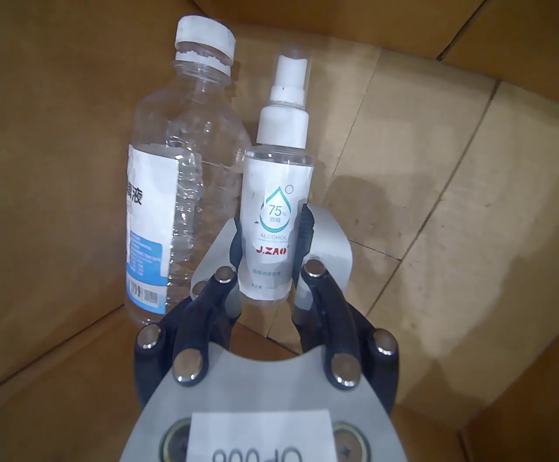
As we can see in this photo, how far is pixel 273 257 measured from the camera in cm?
12.4

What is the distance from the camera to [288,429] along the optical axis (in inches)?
1.92

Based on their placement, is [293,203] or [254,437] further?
[293,203]

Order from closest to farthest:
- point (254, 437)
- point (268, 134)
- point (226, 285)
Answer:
point (254, 437)
point (226, 285)
point (268, 134)

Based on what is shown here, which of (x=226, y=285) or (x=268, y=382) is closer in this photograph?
(x=268, y=382)

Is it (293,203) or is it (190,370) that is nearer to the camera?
(190,370)

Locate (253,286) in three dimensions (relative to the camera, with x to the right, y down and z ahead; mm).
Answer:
(-13, 40, 128)

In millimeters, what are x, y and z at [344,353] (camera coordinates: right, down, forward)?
(21, 40, 61)

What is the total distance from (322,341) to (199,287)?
0.172 ft

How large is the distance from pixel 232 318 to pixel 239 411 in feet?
0.132

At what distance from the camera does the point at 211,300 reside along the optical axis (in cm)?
8.0

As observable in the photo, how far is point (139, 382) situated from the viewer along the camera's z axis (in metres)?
0.059

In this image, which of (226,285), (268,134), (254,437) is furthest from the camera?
(268,134)

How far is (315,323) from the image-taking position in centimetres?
8.0

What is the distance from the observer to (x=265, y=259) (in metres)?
0.124

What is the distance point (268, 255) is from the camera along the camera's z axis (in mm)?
123

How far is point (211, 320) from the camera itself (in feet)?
0.245

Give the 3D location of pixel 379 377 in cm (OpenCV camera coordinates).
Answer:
(3.2, 4.7, 6.0)

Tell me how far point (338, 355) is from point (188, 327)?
0.159 feet

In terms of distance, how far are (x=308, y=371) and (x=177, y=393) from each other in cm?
3.7

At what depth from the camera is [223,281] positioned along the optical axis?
0.285ft

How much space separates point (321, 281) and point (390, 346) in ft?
0.104

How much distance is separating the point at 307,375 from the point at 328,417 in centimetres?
1.1
